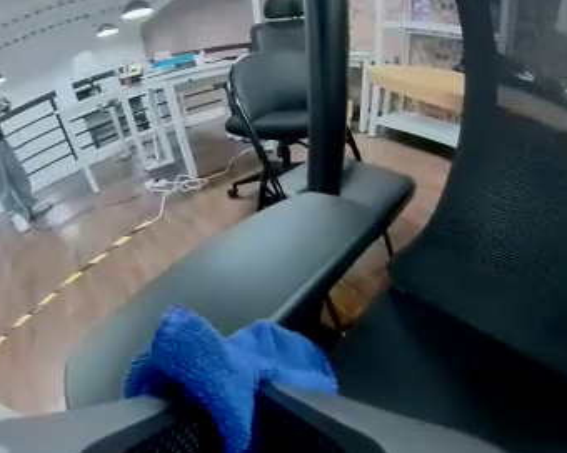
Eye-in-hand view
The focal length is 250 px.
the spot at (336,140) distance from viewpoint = 0.3 m
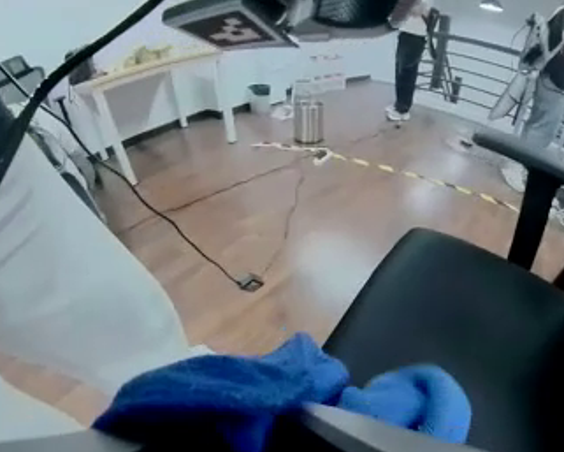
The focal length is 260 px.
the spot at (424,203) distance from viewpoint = 1.5 m
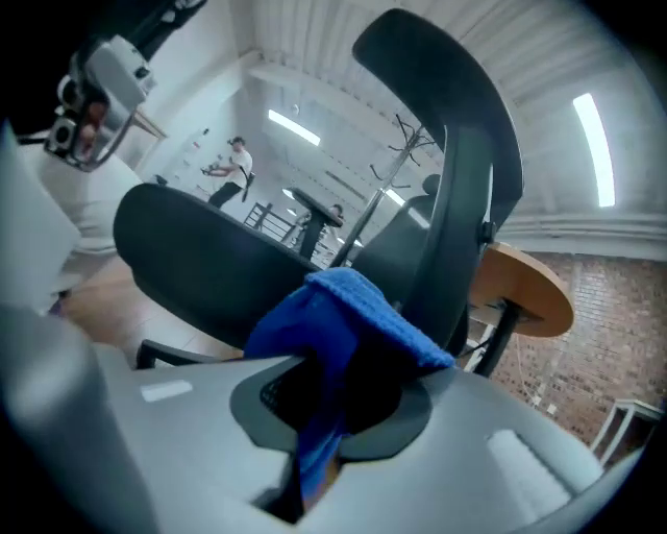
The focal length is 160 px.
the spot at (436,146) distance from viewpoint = 1.8 m
